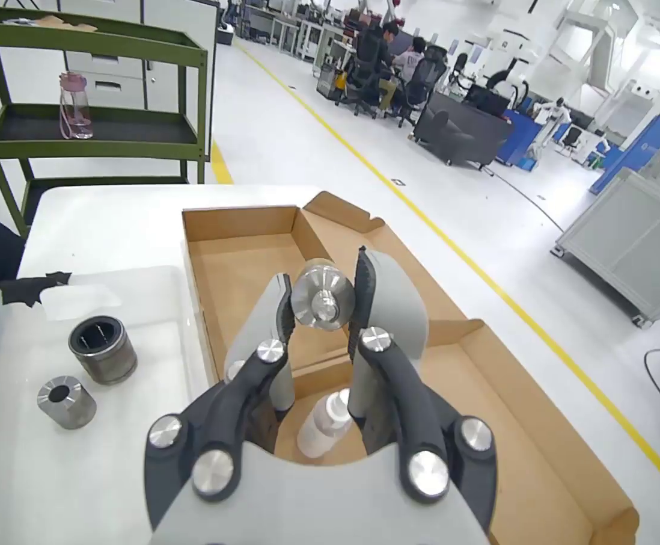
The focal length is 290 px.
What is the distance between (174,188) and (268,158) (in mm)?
1648

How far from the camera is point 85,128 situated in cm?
99.0

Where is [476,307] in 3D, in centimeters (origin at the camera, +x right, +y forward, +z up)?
(77.5, 150.1, -18.9)

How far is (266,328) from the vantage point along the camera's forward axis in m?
0.100

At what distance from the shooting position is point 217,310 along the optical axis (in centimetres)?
43.2

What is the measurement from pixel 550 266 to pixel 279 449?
8.148 ft

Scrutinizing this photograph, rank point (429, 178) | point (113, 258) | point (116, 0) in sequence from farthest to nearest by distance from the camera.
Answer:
point (429, 178) > point (116, 0) > point (113, 258)

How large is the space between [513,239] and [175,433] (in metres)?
2.648

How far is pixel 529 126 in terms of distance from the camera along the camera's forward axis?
3345 millimetres

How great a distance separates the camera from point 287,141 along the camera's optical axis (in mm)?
2420

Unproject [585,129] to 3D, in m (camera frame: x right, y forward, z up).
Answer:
(4.412, 4.601, 2.473)

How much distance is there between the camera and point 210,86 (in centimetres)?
156.1

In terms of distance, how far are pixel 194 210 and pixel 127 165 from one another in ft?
5.066

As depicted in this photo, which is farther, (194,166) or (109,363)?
(194,166)

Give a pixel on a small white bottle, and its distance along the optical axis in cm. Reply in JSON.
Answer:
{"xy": [323, 427], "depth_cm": 26.5}

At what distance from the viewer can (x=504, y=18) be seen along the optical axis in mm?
4203

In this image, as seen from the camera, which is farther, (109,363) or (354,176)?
(354,176)

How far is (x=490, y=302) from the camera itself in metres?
1.571
